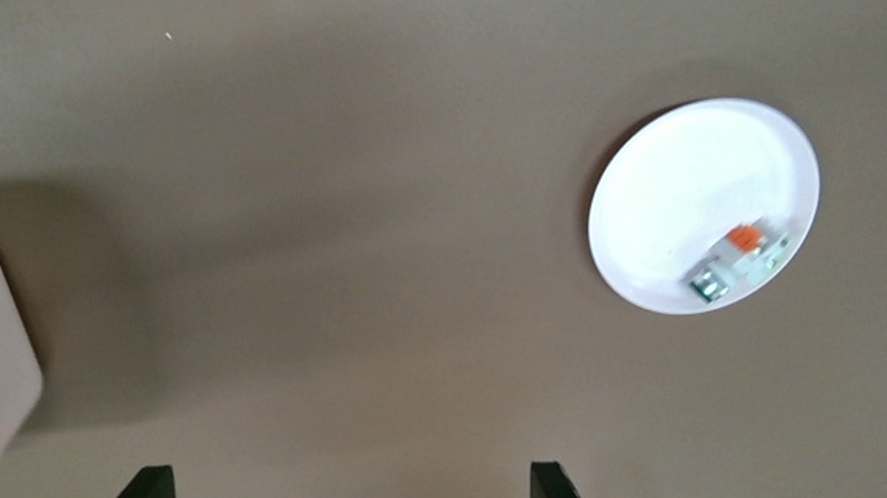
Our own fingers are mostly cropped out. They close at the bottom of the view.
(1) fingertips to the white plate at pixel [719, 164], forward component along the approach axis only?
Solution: 33.6 cm
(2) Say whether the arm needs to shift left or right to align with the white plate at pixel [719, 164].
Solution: Right
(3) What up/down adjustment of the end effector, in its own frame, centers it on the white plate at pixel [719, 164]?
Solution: 9.6 cm up
